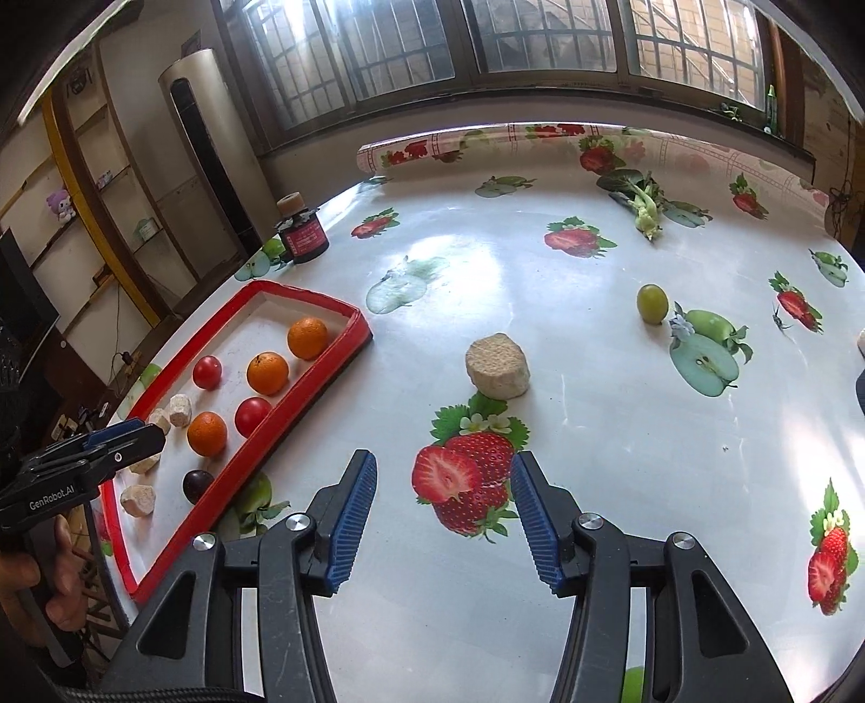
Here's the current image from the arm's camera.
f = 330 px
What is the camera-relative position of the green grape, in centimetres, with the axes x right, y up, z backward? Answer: (15.1, 5.0, -20.0)
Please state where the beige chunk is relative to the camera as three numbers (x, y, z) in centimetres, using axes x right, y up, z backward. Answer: (3.1, 0.3, -18.7)
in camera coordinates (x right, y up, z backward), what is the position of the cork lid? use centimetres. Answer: (-18.7, 21.0, -34.7)
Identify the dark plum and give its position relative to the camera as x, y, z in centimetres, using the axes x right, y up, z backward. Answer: (-17.1, -7.9, -18.0)
